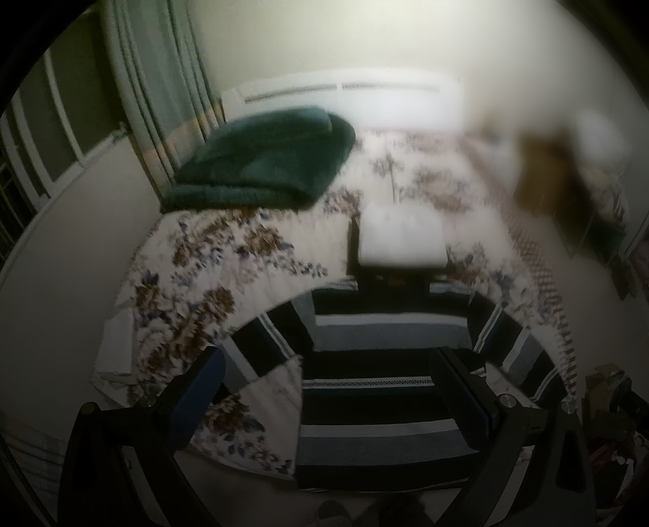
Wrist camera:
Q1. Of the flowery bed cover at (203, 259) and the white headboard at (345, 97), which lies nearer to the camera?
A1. The flowery bed cover.

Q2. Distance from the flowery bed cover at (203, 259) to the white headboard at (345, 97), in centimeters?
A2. 143.9 centimetres.

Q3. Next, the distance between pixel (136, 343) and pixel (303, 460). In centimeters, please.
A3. 61.4 centimetres.

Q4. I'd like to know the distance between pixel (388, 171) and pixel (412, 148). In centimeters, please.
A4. 35.5 centimetres.

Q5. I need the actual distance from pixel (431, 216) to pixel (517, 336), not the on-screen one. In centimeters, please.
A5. 43.1 centimetres.

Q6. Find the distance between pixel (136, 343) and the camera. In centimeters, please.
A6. 60.2 centimetres.

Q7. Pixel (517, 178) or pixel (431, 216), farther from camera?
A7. Pixel (517, 178).

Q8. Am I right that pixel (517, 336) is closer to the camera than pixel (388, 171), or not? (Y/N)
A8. Y.

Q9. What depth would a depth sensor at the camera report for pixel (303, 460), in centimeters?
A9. 41.8 centimetres.

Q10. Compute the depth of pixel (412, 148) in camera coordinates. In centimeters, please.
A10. 124.1 centimetres.

